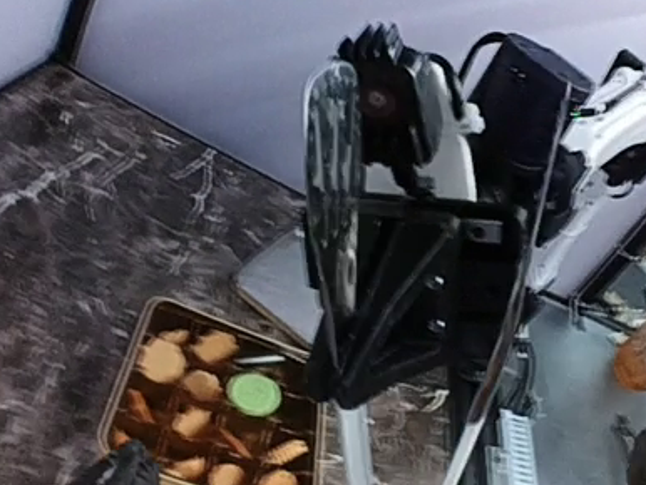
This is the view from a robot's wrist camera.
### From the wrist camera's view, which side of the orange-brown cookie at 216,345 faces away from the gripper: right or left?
Left.

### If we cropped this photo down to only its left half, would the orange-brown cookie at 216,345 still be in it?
Yes.

